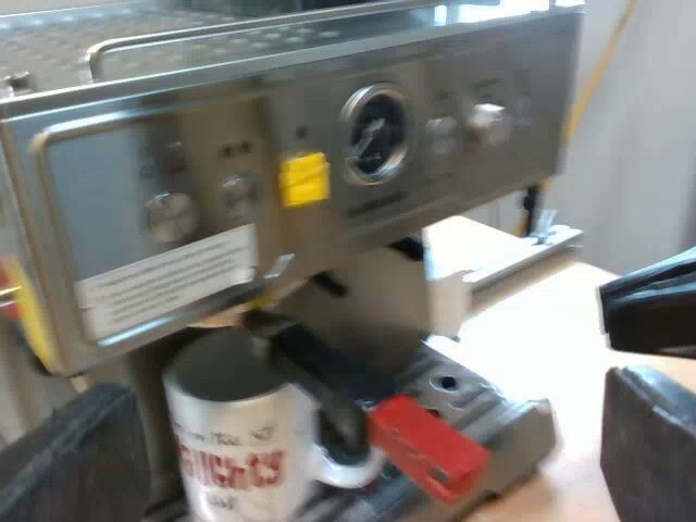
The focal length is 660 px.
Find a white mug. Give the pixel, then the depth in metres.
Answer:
(231, 440), 0.357 metres

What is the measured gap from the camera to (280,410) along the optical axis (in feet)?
1.176

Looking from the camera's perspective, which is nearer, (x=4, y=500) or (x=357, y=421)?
(x=4, y=500)

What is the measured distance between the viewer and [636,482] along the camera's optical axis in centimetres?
10.4

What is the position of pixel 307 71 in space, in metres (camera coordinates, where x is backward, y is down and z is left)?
(-0.264, -0.082, 0.020)

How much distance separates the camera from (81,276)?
0.231 m

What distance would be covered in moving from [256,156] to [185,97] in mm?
38

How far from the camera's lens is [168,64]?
23.3 cm

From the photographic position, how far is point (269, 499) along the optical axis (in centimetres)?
38.2

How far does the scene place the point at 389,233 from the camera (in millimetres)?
333

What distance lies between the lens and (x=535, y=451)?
0.476 metres

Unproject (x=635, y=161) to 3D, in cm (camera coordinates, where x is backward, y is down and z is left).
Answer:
(-136.6, -23.9, -57.3)

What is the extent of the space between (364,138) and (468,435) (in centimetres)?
24.0

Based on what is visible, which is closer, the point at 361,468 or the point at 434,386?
the point at 361,468

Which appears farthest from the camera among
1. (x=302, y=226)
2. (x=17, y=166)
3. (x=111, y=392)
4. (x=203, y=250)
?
(x=302, y=226)

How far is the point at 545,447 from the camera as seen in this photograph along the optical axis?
483 millimetres

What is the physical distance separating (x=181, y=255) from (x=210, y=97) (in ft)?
0.198

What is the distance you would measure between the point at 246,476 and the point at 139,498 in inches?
10.28
